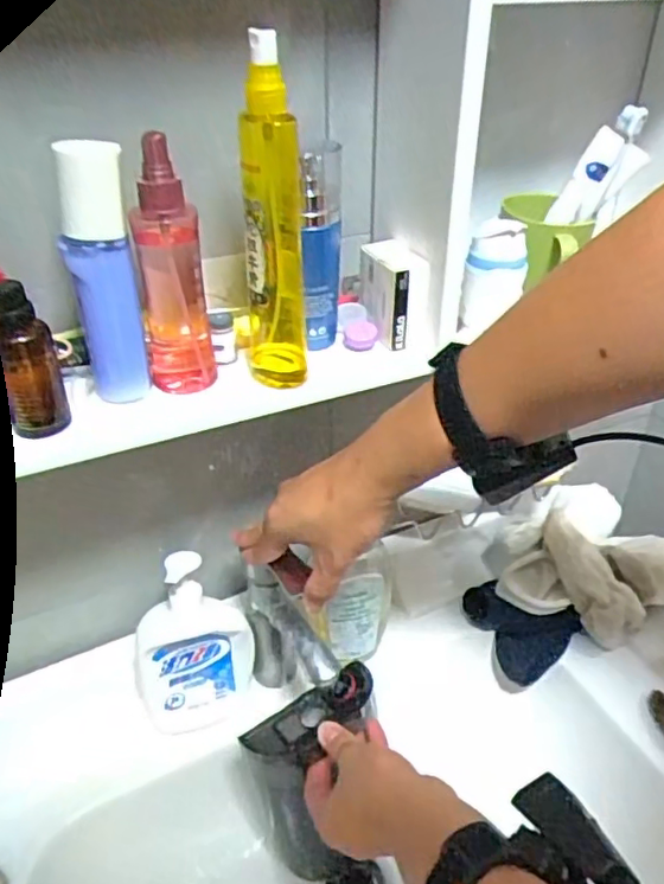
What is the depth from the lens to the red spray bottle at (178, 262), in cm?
45.9
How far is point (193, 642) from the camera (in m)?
0.623
